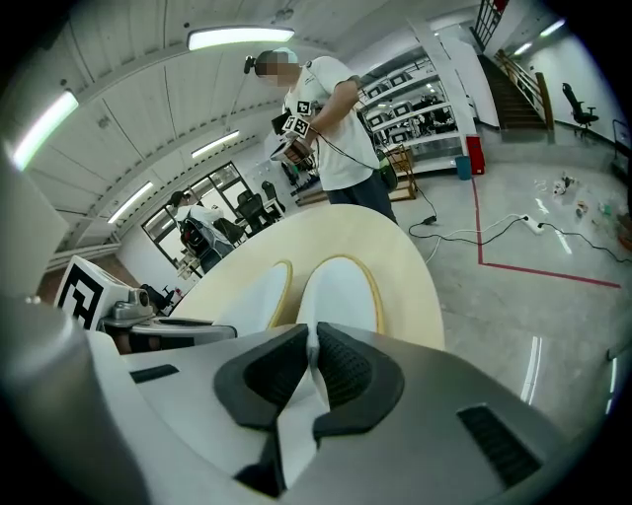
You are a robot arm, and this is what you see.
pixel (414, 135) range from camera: 1.835 m
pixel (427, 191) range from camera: 1.634 m
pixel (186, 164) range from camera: 2.910 m
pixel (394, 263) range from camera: 0.186 m
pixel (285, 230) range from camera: 0.556 m
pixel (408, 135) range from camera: 1.804 m
